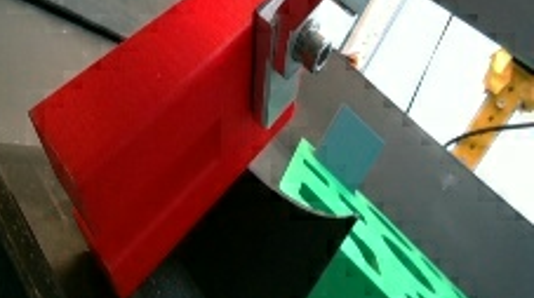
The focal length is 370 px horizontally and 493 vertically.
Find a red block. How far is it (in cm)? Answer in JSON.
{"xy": [149, 137], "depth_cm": 10.1}
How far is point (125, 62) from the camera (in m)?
0.11
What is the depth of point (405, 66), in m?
0.73
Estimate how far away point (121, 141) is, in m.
0.10
